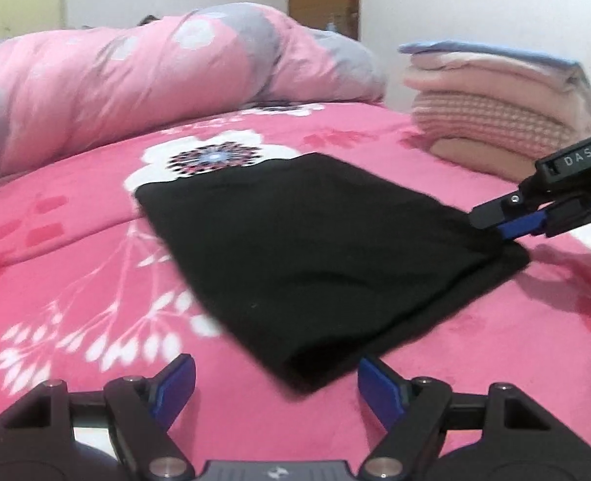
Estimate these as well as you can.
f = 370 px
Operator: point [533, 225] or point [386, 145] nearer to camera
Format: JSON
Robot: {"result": "point [533, 225]"}
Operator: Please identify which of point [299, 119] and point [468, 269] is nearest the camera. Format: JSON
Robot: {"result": "point [468, 269]"}
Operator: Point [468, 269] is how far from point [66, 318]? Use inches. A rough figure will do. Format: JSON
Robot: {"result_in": 11}
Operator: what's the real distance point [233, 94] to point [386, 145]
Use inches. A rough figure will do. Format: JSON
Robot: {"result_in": 14}
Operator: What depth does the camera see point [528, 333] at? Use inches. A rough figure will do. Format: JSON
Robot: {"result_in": 7}
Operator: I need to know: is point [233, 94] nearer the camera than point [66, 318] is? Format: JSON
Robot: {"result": false}
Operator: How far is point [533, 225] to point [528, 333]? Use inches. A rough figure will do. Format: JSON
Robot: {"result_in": 3}
